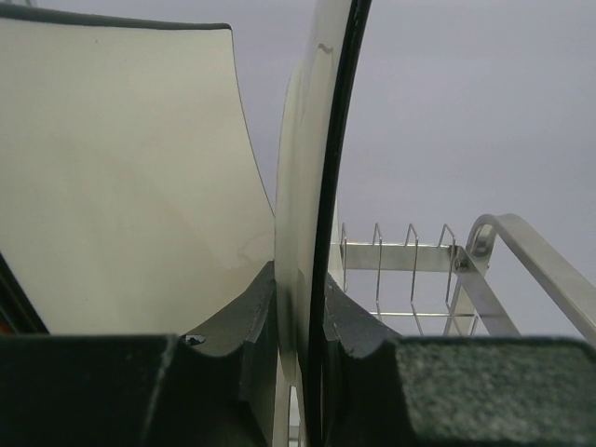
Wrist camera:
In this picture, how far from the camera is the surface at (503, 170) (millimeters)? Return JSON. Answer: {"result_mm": 510}
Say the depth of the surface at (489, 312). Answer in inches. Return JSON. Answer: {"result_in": 10.8}
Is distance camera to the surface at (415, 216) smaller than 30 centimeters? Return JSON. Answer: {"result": false}
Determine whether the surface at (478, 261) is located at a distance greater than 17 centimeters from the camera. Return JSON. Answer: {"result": true}
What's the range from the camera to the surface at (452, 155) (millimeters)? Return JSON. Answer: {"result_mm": 507}
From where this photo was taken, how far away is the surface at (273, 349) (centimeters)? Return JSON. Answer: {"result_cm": 9.6}
